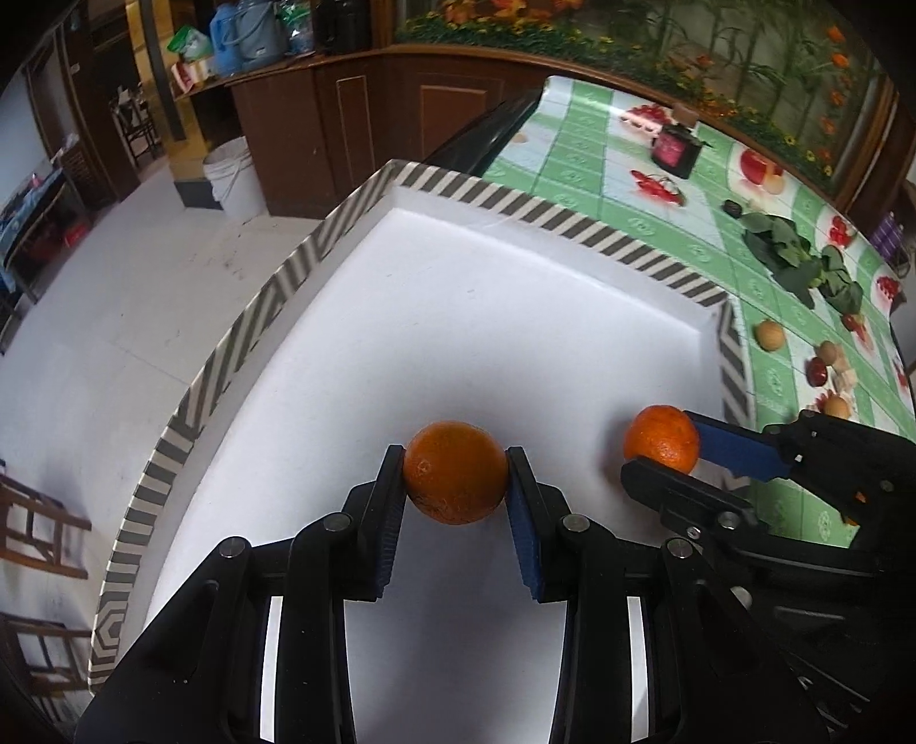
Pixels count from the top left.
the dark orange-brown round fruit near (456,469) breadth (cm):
3.3
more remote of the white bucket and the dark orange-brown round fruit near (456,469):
white bucket
